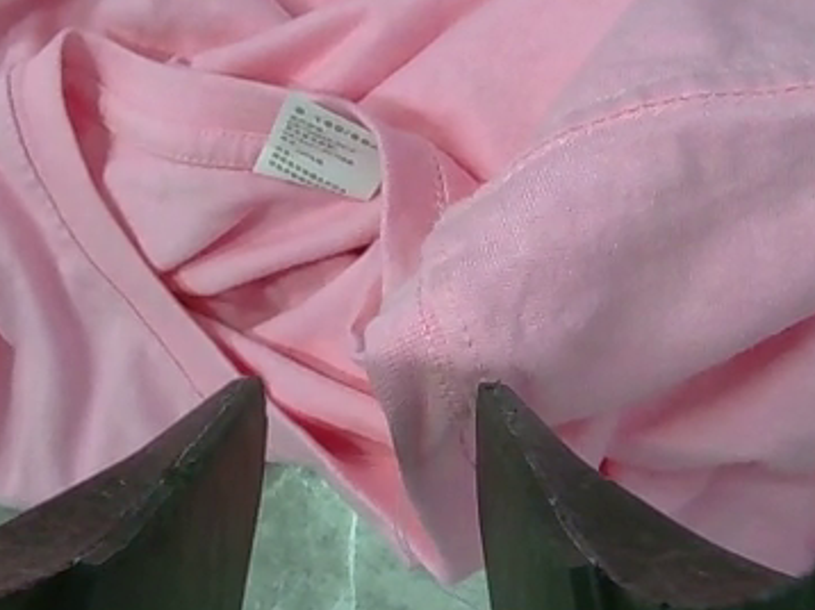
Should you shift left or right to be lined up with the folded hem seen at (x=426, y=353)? For the folded hem seen at (x=426, y=353), it's right.
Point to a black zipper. No black zipper in view, so I can't say.
